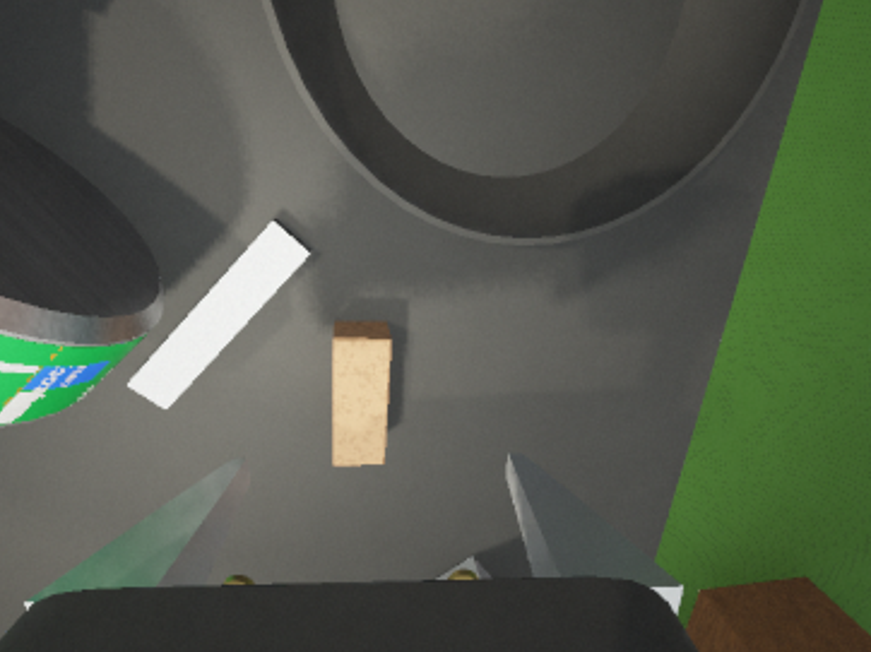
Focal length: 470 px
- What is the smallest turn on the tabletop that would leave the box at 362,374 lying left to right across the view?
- 85 degrees
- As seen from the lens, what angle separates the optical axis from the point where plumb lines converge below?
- 23 degrees
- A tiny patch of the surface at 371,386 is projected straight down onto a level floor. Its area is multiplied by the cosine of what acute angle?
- 0 degrees
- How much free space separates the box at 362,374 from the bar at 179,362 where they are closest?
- 2.3 cm
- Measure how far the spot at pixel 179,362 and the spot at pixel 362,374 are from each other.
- 6.3 cm
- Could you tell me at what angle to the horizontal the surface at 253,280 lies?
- 0 degrees
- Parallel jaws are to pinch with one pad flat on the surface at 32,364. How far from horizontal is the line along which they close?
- 41 degrees
